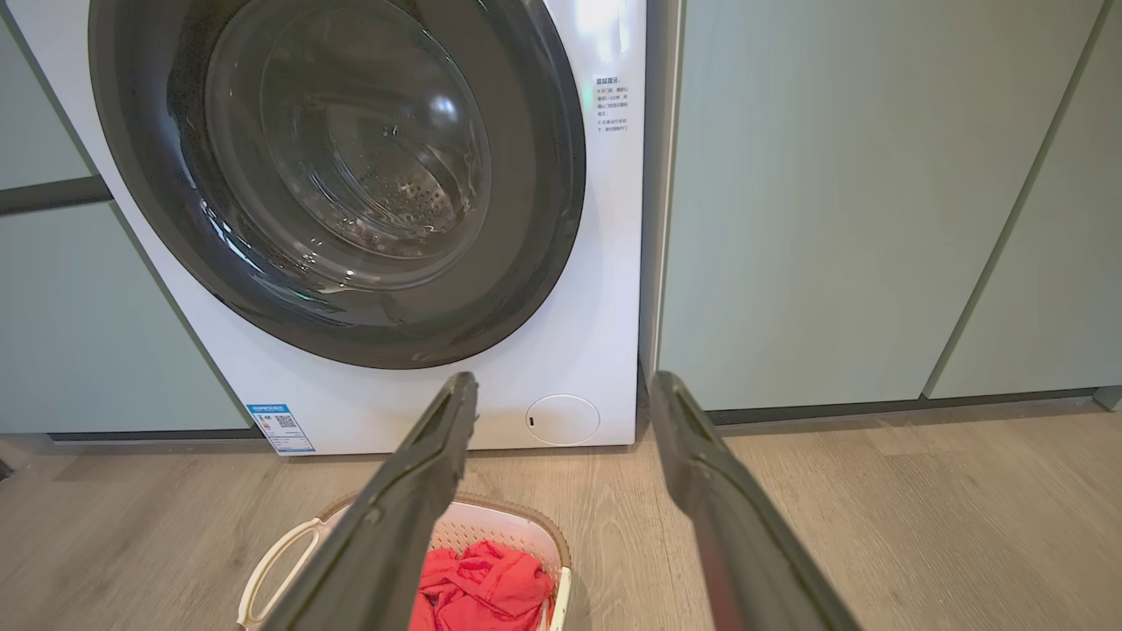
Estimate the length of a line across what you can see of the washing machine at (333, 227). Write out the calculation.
True span ≈ 60.0 cm
Endpoints: (131, 227), (640, 227)
Span in the image = 640 − 131 = 509 px
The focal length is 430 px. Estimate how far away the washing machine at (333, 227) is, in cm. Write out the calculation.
Depth = focal length × true span ÷ span in the image = 430 × 60.0 ÷ 509 = 50.7 cm
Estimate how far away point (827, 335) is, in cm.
58.7
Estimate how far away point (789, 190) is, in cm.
47.6
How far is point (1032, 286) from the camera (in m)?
0.551
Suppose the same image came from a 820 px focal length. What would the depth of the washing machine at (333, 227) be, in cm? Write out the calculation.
Depth = focal length × true span ÷ span in the image = 820 × 60.0 ÷ 509 = 96.7 cm
